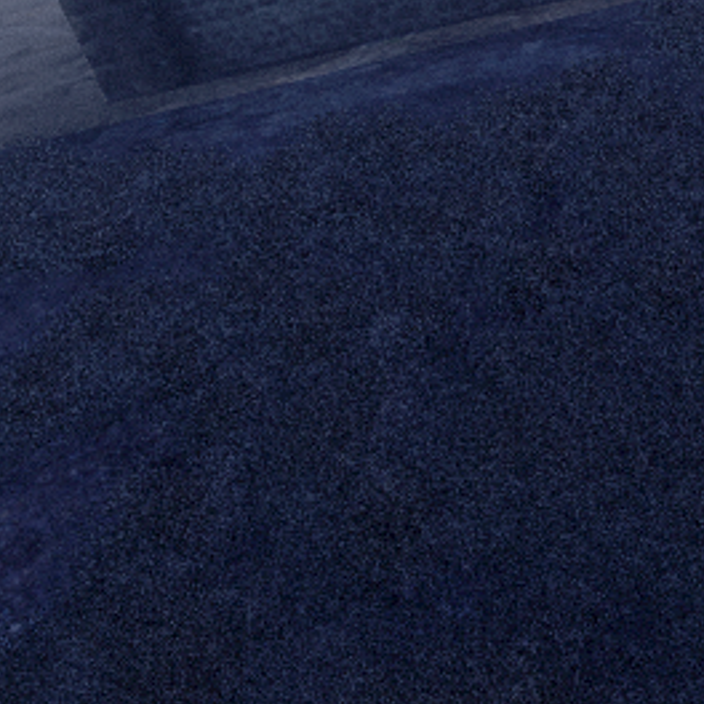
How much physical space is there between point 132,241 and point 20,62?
1156 cm

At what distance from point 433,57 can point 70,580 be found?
820 cm

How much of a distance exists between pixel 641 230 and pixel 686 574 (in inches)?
113

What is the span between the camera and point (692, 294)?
500cm

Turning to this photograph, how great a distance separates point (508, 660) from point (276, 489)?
1.66m

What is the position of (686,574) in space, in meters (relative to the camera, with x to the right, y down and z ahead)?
(1.35, 0.88, 3.40)

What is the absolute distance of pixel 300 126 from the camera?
9298mm

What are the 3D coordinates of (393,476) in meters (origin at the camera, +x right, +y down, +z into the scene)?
(0.25, 0.60, 4.50)

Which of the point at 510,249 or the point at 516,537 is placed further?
the point at 510,249

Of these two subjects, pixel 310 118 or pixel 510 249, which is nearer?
pixel 510 249

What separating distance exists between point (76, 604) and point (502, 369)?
2424 mm

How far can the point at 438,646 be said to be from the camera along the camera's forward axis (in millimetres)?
3510

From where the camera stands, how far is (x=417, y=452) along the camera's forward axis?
14.7 ft

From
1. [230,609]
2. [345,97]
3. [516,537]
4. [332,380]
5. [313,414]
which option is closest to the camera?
[516,537]

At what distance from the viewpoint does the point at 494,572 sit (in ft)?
13.9

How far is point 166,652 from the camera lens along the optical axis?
4.06 m

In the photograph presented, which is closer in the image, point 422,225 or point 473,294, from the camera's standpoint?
point 473,294

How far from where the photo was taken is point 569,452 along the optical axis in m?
4.07

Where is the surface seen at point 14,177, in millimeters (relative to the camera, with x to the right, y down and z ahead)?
(-3597, -2007, 10101)

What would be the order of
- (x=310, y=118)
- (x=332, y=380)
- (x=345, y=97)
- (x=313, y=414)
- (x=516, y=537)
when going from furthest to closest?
1. (x=345, y=97)
2. (x=310, y=118)
3. (x=332, y=380)
4. (x=313, y=414)
5. (x=516, y=537)

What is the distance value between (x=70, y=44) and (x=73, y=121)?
609cm

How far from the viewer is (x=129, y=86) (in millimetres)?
13183

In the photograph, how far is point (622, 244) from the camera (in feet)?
19.1
